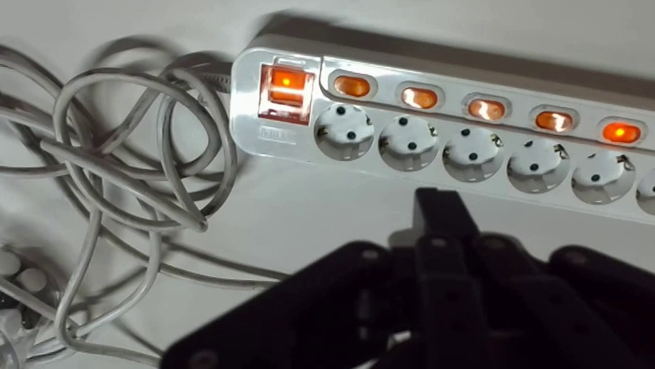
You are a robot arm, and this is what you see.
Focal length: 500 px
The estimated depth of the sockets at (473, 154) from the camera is 0.33 m.
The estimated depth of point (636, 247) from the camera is 0.38 m.
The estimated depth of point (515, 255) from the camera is 0.12 m.
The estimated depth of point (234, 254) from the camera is 0.42 m.
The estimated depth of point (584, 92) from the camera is 0.30 m.
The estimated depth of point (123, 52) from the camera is 0.35 m.
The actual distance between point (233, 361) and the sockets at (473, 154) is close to 0.27 m.
